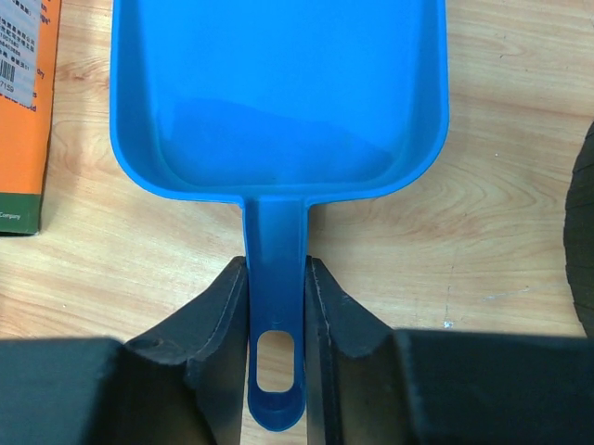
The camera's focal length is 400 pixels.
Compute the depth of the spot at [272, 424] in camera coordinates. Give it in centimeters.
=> 12.9 centimeters.
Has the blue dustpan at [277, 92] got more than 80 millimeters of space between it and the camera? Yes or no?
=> Yes.
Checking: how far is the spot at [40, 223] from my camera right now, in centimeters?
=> 15.9 centimeters.
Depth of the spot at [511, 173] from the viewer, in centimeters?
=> 15.3 centimeters.
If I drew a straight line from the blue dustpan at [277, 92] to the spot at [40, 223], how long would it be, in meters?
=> 0.111 meters.
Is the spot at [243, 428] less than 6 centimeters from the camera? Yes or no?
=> No.
